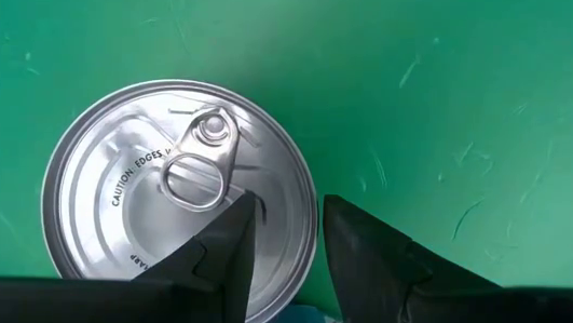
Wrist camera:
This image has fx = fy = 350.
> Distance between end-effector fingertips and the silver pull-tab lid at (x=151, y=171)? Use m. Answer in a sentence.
Right now, the silver pull-tab lid at (x=151, y=171) is 0.044 metres from the gripper tips.
